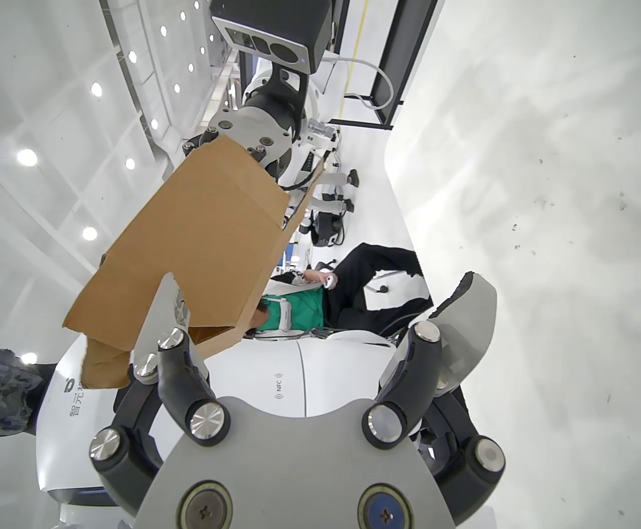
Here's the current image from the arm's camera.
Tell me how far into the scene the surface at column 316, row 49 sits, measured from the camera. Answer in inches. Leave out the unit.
5.2
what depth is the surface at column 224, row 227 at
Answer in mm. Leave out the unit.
127
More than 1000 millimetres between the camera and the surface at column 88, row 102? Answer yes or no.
yes
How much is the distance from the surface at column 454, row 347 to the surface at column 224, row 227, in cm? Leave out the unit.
11.5
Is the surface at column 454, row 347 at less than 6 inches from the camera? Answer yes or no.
yes
